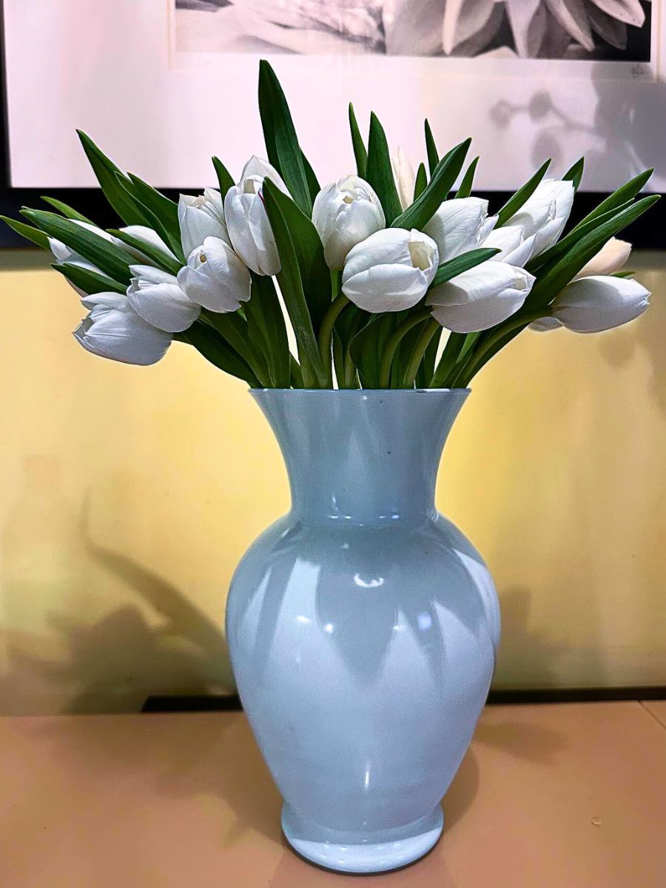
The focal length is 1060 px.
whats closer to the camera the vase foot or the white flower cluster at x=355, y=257 white flower cluster
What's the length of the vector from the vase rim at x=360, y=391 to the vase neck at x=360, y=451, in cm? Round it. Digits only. 4
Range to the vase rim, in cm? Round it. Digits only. 60
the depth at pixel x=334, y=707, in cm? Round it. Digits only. 61
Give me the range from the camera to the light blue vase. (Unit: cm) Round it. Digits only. 61
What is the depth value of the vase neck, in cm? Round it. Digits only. 62
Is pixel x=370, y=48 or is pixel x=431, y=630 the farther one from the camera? pixel x=370, y=48
